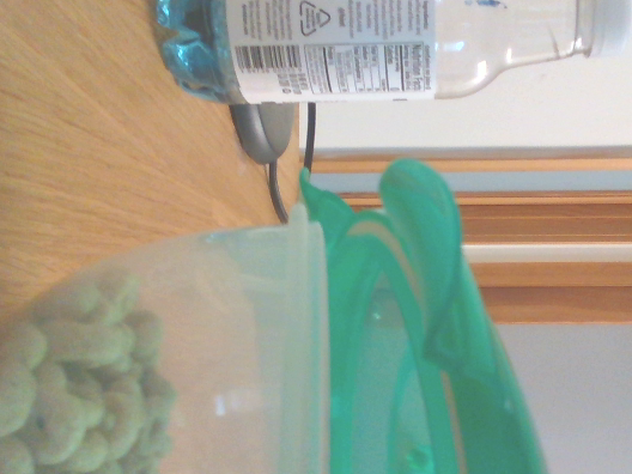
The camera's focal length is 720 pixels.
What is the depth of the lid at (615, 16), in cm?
30.0
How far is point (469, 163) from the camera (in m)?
1.067
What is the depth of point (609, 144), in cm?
103.5
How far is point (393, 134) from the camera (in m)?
1.011
